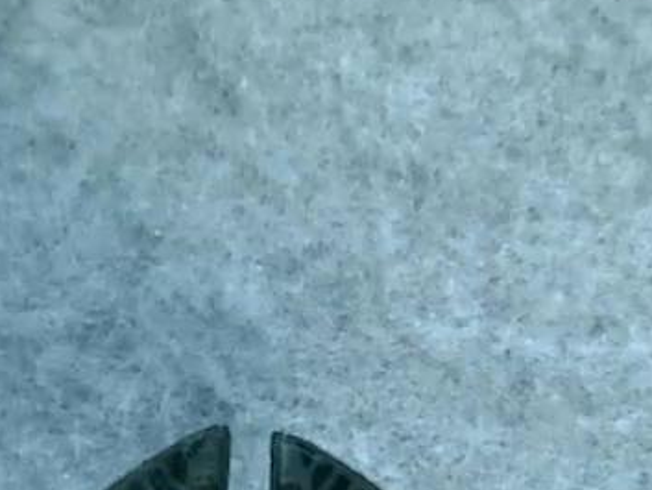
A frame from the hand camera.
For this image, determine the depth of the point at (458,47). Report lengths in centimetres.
It's roughly 14.7 centimetres from the lens.
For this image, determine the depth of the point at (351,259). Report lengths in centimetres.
It's roughly 13.8 centimetres from the lens.
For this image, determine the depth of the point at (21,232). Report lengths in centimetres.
It's roughly 13.3 centimetres from the lens.
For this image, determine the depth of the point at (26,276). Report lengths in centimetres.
It's roughly 13.2 centimetres from the lens.
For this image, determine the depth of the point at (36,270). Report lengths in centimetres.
It's roughly 13.2 centimetres from the lens.
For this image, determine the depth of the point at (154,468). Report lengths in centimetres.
It's roughly 10.8 centimetres from the lens.
